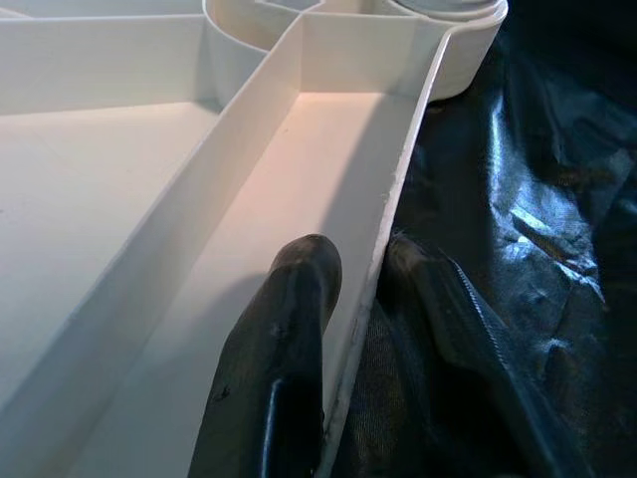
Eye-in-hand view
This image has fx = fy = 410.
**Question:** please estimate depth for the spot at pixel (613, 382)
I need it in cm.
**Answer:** 12.3 cm

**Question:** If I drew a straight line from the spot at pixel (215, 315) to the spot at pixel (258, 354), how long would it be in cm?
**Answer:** 6.3 cm

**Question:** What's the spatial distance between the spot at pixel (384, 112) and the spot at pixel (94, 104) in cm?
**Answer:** 13.3 cm

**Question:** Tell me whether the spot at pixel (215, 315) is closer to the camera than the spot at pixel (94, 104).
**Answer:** yes

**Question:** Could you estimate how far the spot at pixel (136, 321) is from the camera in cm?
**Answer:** 11.0 cm

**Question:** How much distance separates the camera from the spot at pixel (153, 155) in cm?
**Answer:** 16.9 cm

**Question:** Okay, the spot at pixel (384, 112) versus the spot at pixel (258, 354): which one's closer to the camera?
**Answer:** the spot at pixel (258, 354)

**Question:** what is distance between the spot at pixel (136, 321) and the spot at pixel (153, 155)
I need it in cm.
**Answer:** 8.4 cm

